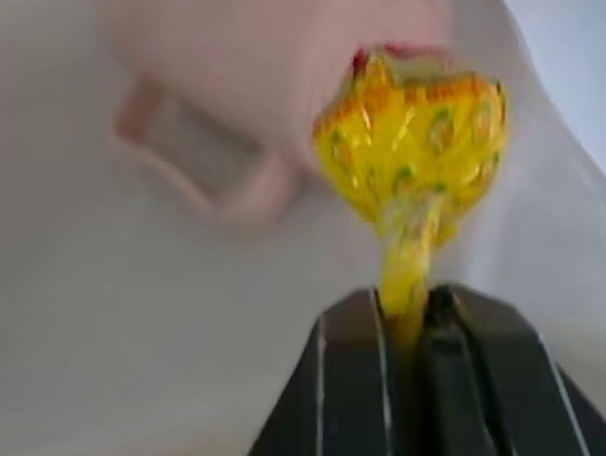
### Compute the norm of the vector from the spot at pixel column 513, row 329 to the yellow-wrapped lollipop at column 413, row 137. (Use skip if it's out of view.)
The real-world distance between the spot at pixel column 513, row 329 and the yellow-wrapped lollipop at column 413, row 137 is approximately 3.2cm.

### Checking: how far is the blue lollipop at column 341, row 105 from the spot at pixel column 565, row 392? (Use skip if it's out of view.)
skip

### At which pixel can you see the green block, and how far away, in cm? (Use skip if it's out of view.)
skip

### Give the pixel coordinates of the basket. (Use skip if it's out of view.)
skip

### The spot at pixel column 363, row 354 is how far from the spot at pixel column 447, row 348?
Between the spot at pixel column 447, row 348 and the spot at pixel column 363, row 354, the distance is 0.9cm.

